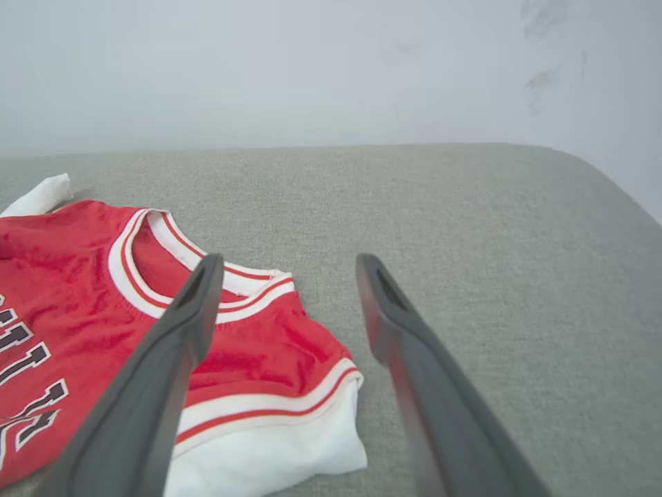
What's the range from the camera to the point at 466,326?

230 mm

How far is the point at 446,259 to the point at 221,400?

191 mm

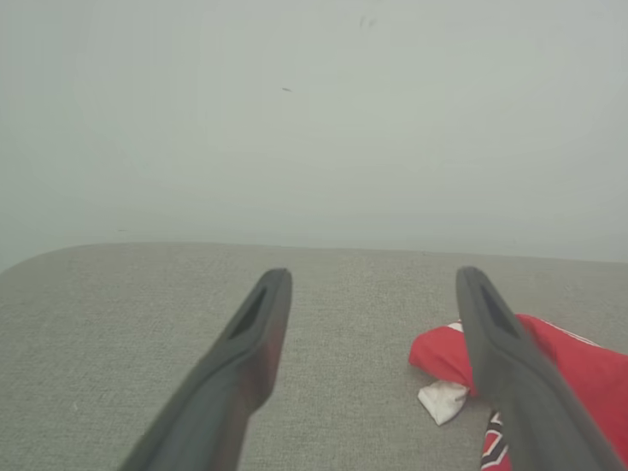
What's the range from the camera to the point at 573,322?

348 mm

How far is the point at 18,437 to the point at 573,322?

426 mm

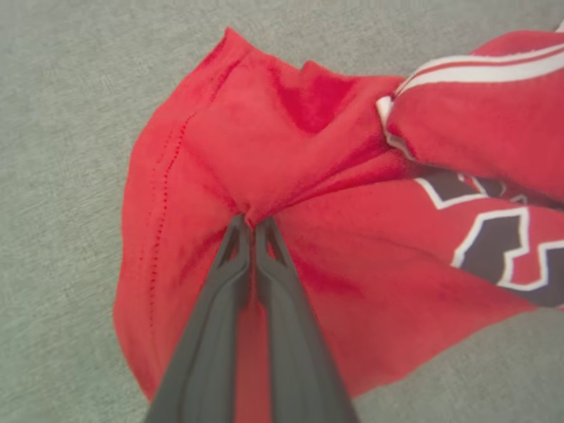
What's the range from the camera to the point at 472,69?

114 mm

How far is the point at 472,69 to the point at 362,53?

69 mm

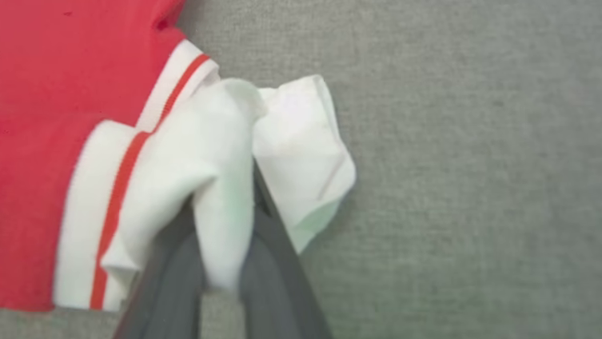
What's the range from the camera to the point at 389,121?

147 mm

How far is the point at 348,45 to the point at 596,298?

112 mm

